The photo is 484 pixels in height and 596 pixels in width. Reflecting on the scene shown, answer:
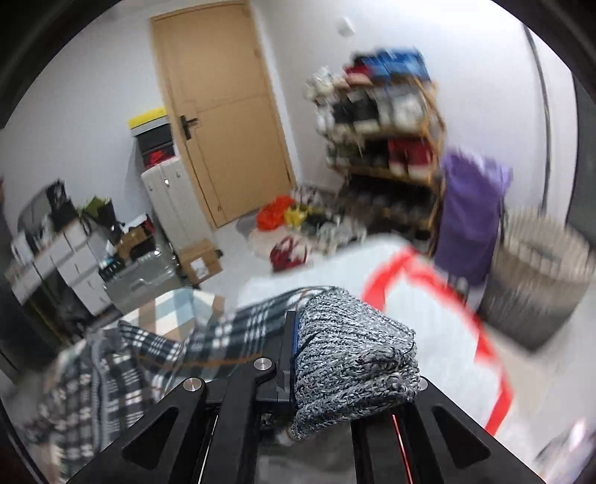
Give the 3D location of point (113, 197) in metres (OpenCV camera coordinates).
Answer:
(-1.463, -0.456, 1.234)

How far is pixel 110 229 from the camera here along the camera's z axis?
1146mm

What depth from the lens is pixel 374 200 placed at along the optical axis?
3.329 ft

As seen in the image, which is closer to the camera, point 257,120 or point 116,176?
point 116,176

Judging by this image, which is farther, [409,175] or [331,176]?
[331,176]

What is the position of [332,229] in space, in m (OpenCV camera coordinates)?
(0.145, -0.157, 1.258)

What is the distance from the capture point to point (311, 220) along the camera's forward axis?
1402 mm

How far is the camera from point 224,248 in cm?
158.0

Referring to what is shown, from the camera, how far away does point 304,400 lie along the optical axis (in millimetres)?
64

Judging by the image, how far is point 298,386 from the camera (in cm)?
6.7

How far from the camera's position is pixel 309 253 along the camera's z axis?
3.917 feet

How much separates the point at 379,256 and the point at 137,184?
1.82 m

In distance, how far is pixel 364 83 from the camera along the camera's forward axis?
2.214 ft

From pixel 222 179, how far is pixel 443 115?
1.62 m

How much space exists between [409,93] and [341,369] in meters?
0.86

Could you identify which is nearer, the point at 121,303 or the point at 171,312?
the point at 171,312

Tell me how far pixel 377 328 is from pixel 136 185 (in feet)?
6.23

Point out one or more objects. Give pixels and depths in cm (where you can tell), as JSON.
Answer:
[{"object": "plaid sleeve", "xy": [231, 328], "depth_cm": 17.2}, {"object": "woven basket", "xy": [540, 275]}]
